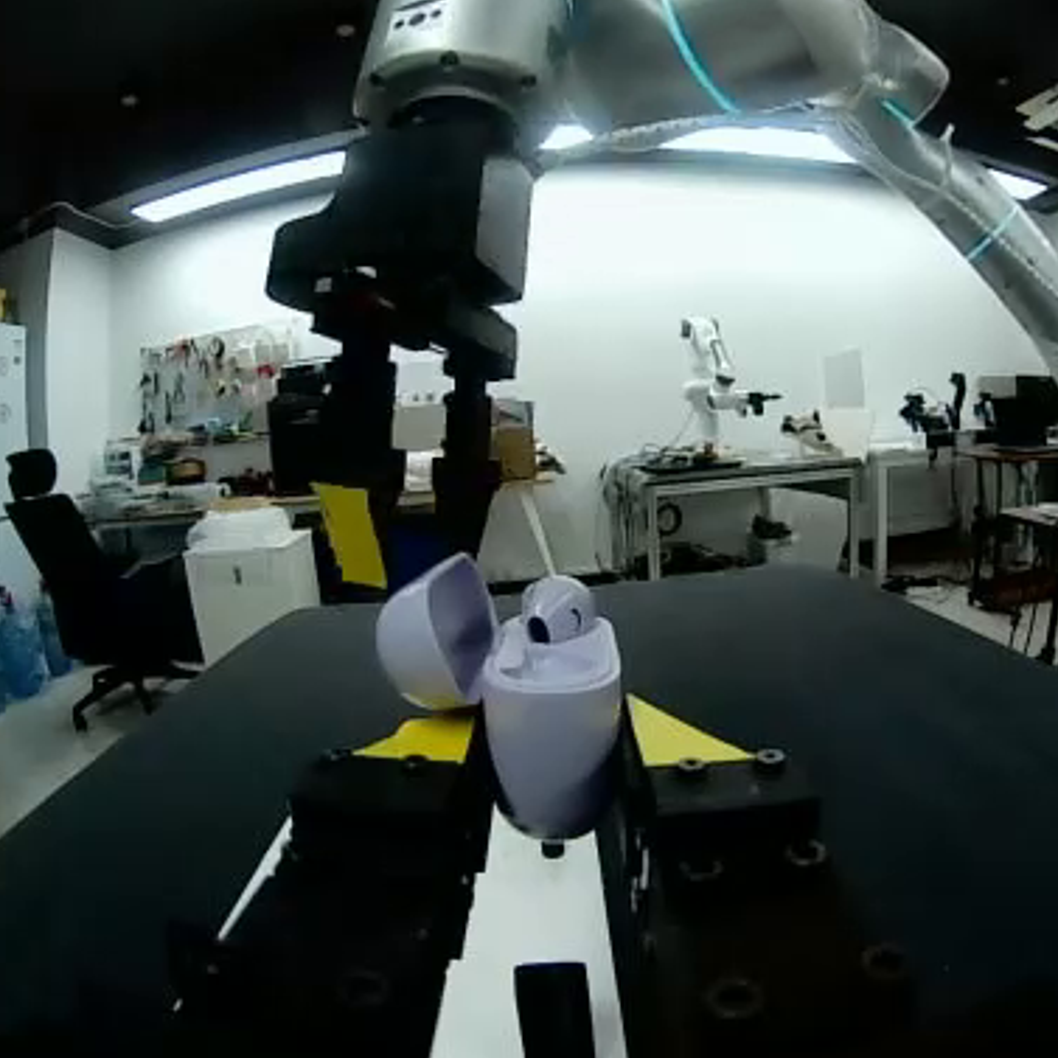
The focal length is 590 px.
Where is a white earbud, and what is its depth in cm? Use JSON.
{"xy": [557, 607], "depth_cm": 11.0}
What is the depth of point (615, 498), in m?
2.859
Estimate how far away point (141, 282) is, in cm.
303.0
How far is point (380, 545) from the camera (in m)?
0.199
